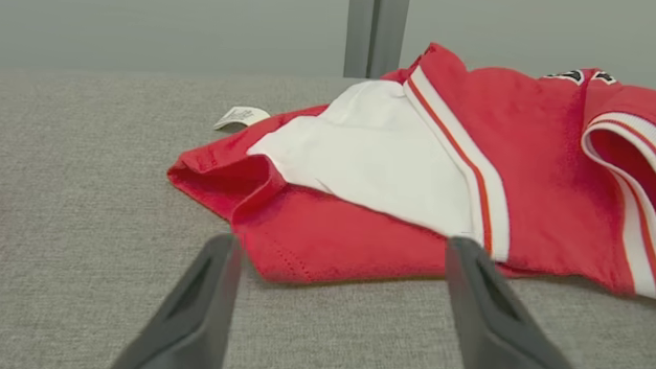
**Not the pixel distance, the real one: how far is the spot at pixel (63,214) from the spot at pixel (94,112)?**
4.3 inches

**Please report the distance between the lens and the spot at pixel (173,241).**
8.9 inches

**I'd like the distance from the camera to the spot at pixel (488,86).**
12.5 inches

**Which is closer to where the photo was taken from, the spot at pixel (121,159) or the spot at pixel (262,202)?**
the spot at pixel (262,202)

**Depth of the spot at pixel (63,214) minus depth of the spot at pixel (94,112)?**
-3.5 inches

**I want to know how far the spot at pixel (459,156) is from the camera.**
10.7 inches

